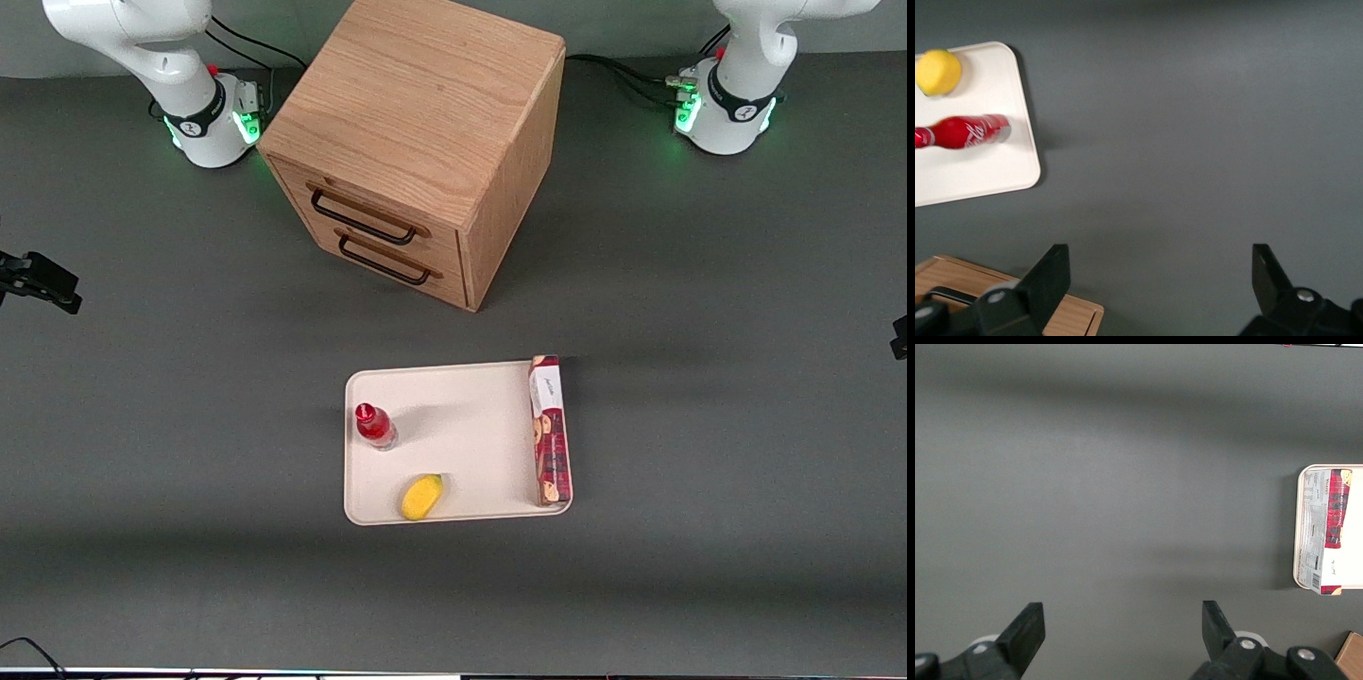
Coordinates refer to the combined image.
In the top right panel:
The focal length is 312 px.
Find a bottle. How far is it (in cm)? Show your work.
Location: (965, 133)
Endpoints: (961, 116), (963, 148)
Size in pixels = sqrt((963 - 961)**2 + (148 - 116)**2) = 32 px
Real size ~ 4.6 cm
Distance from the camera = focal length * real size / size in pixels = 312 * 4.6 / 32 = 44.8 cm
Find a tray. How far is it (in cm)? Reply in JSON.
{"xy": [992, 171], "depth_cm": 57.2}
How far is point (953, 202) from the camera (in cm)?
57.9
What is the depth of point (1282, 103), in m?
0.561
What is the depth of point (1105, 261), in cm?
59.2
